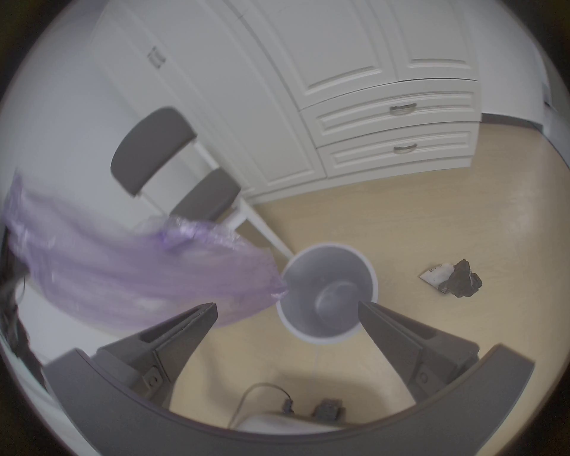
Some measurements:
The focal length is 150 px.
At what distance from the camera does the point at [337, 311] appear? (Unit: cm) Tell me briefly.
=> Roughly 47.2 centimetres.
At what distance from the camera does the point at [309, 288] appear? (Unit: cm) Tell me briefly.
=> Roughly 47.1 centimetres.
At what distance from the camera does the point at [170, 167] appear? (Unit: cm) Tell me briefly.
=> Roughly 89.8 centimetres.
